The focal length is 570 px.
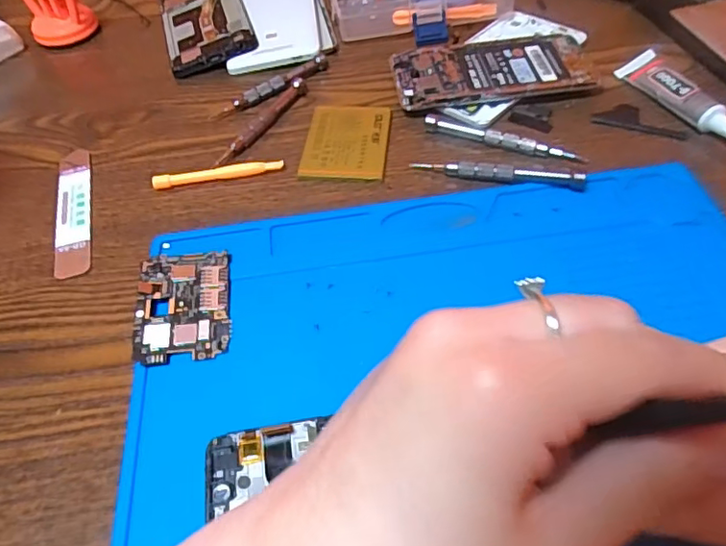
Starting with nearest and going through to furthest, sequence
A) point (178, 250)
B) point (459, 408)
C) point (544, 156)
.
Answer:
point (459, 408), point (178, 250), point (544, 156)

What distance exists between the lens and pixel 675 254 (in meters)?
0.305

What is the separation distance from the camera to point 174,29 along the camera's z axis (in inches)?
19.33

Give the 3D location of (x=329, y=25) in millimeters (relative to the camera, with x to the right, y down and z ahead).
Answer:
(-28, -205, 471)

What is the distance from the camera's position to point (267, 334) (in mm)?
289

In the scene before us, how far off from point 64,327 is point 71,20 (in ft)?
1.054

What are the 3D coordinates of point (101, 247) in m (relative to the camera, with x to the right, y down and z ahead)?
(-0.156, -0.015, 0.338)

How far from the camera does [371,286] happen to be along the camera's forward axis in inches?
11.98

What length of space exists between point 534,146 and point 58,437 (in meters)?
0.310

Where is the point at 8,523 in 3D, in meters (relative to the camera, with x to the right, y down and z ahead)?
(-0.149, 0.105, 0.238)

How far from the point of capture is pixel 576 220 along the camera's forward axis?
324 mm

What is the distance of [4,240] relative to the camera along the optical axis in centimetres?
34.6

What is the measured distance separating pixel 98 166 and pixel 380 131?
193mm

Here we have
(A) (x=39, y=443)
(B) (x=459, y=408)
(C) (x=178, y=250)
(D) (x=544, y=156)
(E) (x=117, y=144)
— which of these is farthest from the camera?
(E) (x=117, y=144)

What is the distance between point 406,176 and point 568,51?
0.170 m

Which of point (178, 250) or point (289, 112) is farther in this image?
point (289, 112)

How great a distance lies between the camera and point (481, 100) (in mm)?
393

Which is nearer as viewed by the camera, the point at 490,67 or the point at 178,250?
the point at 178,250

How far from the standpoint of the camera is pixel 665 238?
311 mm

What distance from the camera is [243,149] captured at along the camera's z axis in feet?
1.264

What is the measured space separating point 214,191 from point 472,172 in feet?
0.536

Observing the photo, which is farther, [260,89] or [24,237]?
[260,89]

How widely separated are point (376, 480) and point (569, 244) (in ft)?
0.749
